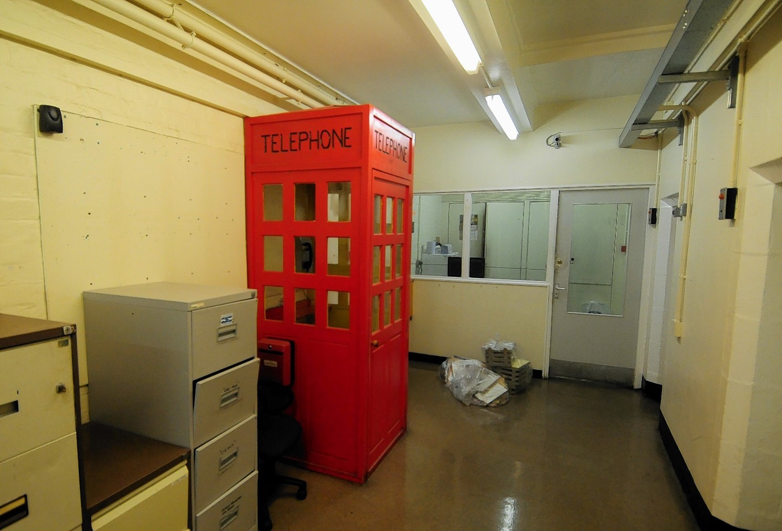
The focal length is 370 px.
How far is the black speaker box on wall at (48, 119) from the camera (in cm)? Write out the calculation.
Edge pixels: (50, 105), (50, 133)
Actual size ≈ 12.7 cm
Size in the image = 133 − 105 = 28 px
Depth = focal length × actual size / size in the image = 370 × 12.7 / 28 = 167.8 cm
